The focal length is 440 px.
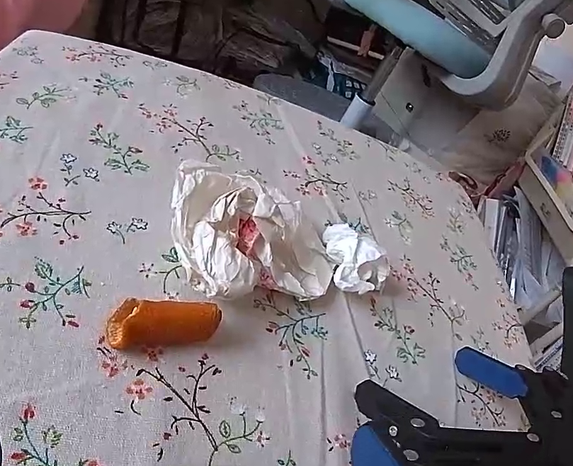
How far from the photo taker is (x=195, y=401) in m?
0.177

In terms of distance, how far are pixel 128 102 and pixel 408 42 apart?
1.872 ft

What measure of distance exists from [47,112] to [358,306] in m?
0.241

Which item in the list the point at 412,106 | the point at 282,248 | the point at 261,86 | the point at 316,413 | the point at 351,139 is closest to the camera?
the point at 316,413

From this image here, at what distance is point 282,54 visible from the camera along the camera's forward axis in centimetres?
141.3

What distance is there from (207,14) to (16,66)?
1149mm

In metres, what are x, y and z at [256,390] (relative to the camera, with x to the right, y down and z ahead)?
(-0.012, 0.073, 0.196)

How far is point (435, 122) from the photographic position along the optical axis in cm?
106.6

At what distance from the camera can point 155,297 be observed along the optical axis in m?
0.203

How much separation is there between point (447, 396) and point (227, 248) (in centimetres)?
17.4

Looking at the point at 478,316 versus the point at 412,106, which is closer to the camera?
the point at 478,316

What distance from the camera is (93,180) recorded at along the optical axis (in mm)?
236

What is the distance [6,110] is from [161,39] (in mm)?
1169

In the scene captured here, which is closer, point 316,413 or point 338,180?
point 316,413

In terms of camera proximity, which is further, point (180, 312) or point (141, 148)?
point (141, 148)

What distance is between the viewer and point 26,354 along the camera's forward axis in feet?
0.495

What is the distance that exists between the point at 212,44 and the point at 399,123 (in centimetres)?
63.4

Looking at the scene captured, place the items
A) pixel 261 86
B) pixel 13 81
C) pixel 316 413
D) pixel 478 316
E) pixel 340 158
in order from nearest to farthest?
pixel 316 413 < pixel 13 81 < pixel 478 316 < pixel 340 158 < pixel 261 86

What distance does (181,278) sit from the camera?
8.61 inches

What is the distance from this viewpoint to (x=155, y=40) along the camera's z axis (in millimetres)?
1260

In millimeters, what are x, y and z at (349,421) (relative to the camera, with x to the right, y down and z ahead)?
(36, 94, 210)

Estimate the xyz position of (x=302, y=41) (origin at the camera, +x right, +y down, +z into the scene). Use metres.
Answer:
(0.087, -0.675, 1.447)

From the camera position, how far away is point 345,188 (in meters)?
0.358
